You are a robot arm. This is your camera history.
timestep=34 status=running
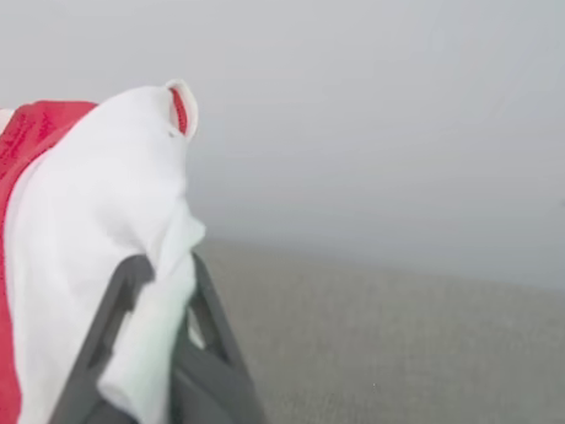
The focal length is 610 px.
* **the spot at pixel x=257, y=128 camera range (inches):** 21
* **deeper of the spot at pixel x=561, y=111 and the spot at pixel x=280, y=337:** spot at pixel x=561, y=111
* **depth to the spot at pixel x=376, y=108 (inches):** 20
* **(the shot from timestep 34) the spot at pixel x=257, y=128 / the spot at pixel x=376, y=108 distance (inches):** 4
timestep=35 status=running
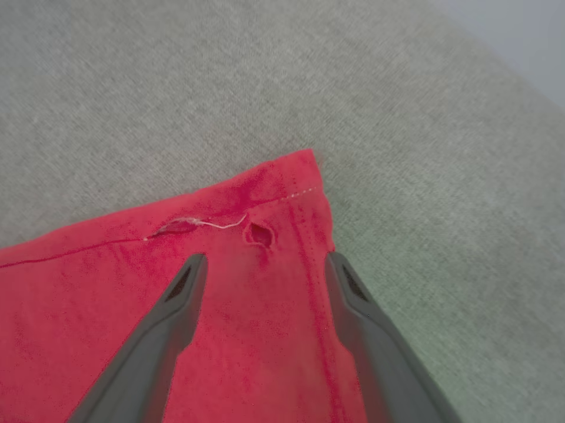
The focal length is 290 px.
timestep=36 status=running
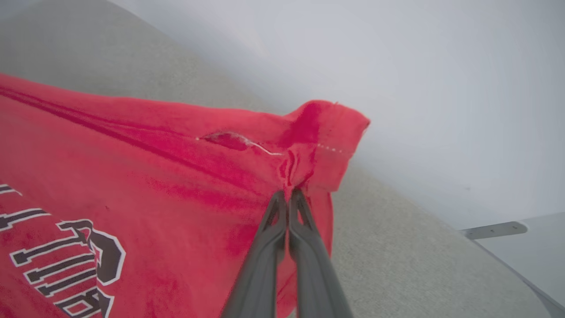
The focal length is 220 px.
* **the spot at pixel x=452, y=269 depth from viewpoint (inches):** 12
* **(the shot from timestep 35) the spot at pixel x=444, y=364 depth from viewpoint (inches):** 5
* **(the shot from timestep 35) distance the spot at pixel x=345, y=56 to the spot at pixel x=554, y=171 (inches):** 5
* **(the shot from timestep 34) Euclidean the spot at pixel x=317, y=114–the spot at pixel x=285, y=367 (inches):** 9
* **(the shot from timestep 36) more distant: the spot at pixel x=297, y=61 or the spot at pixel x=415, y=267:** spot at pixel x=297, y=61
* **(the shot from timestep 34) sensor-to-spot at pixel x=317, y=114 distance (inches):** 21
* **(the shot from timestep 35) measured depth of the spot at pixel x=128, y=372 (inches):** 2
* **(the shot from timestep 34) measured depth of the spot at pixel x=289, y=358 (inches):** 17
